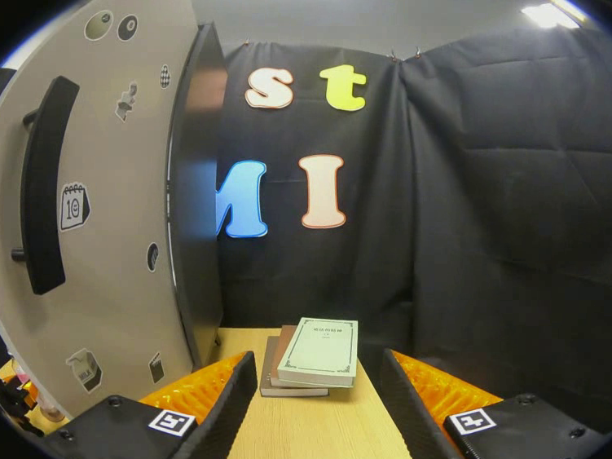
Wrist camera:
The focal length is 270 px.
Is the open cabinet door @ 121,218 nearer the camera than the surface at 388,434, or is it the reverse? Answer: The open cabinet door @ 121,218 sits closer.
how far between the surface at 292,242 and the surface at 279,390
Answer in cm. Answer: Around 51.6 centimeters.
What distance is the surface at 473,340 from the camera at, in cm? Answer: 57.6 centimeters.
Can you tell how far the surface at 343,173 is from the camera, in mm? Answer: 854 millimeters from the camera.
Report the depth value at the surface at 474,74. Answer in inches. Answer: Roughly 22.2 inches from the viewpoint.
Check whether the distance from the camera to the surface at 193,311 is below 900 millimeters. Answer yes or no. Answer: yes
